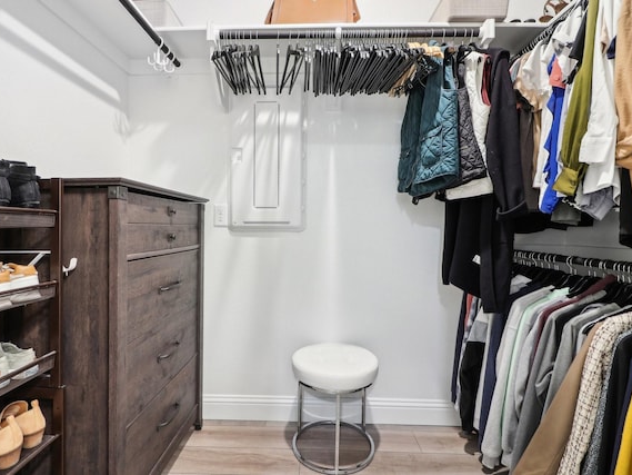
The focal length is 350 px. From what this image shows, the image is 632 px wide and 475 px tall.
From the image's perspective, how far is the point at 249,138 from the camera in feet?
6.24

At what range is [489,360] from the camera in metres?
1.57

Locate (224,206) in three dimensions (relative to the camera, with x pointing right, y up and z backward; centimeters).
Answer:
(-50, 17, -192)

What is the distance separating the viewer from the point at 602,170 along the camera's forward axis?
1.03 metres

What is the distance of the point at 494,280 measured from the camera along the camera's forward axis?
1.48 meters

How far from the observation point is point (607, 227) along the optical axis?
5.17ft

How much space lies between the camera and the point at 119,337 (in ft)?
3.48

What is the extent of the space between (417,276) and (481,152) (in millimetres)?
774

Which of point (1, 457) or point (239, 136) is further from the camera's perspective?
point (239, 136)

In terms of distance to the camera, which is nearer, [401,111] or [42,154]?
[42,154]

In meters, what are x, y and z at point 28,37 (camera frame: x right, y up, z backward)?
(-1.04, 0.72, -1.24)

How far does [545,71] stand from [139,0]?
177cm

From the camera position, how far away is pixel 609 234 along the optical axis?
156 centimetres

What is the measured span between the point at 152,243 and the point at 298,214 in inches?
32.1

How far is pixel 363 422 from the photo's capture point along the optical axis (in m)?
1.88

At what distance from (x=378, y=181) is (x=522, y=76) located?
0.77 meters

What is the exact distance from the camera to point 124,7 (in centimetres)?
137

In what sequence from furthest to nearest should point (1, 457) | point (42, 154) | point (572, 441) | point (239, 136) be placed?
point (239, 136) > point (42, 154) > point (572, 441) > point (1, 457)

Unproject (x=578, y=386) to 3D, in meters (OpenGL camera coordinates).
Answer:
(0.78, -0.44, -1.08)

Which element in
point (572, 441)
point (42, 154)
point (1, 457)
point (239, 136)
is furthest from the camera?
point (239, 136)

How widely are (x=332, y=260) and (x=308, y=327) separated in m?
0.39

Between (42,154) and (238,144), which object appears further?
(238,144)

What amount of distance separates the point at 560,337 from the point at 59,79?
6.94ft
